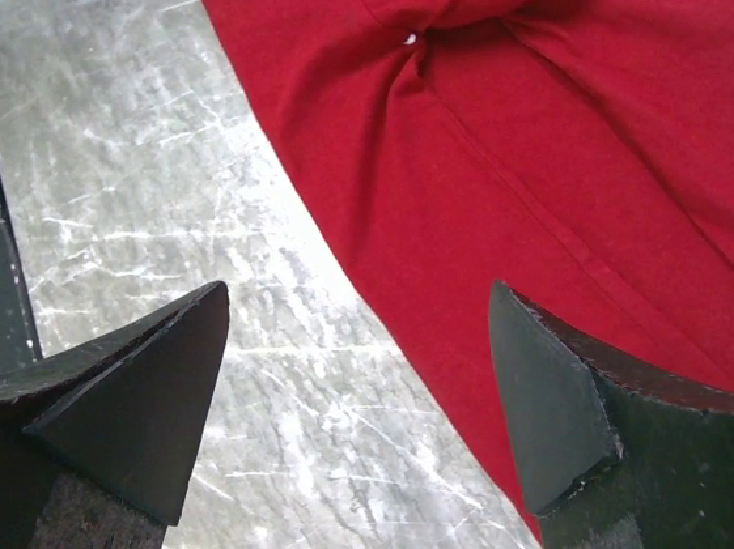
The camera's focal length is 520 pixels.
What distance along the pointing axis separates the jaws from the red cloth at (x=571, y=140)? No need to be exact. 142 mm
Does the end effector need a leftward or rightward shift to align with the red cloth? right
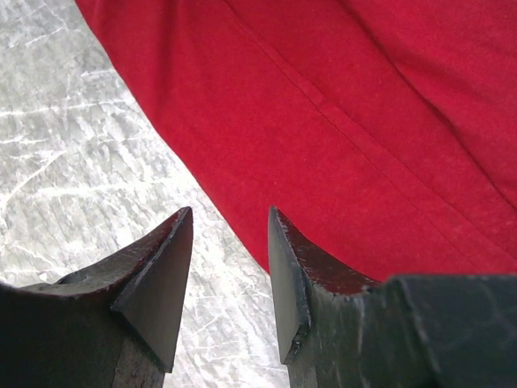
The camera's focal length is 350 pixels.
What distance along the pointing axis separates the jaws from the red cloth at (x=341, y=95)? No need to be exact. 122 mm
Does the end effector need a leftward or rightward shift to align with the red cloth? right
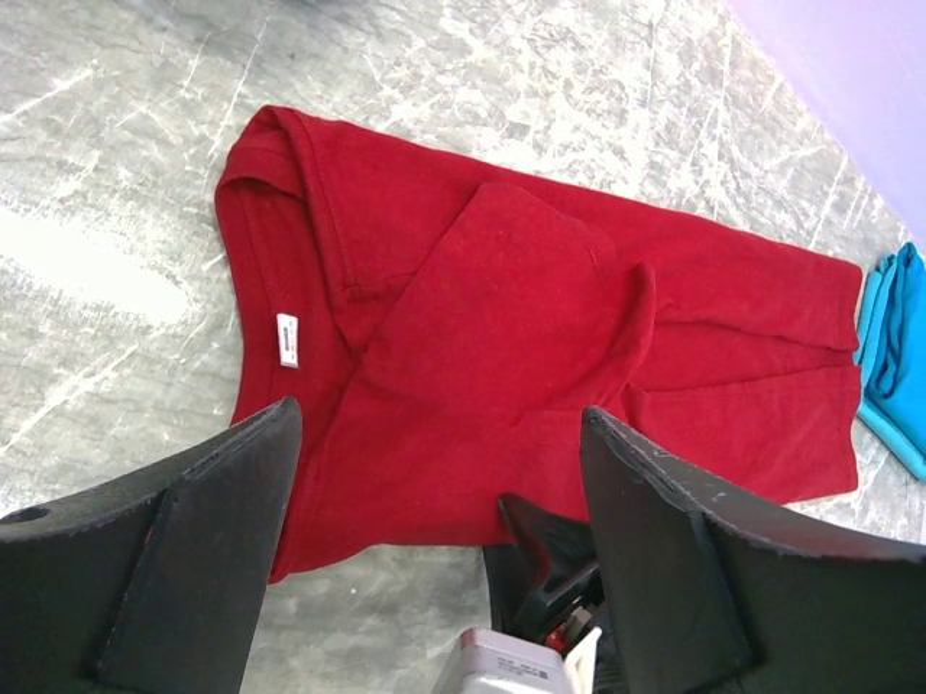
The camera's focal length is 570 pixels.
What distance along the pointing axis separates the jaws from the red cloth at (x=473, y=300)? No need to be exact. 170 mm
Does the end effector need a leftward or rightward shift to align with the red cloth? right
